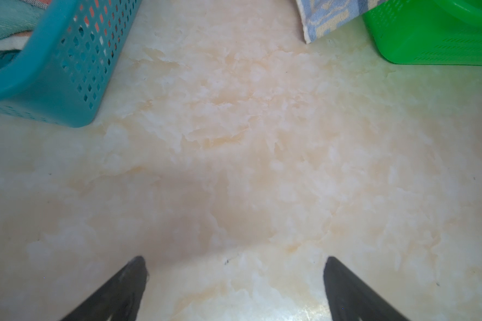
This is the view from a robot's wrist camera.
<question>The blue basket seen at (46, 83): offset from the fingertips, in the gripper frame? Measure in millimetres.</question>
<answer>Go 124 mm to the left, 77 mm up and 72 mm forward.</answer>
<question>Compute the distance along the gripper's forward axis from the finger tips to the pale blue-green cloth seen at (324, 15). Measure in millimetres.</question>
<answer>Estimated 261 mm.</answer>
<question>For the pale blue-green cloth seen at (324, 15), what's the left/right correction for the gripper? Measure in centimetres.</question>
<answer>About 13.5 cm to the right.</answer>
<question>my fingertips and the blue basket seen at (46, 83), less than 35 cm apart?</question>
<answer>yes</answer>
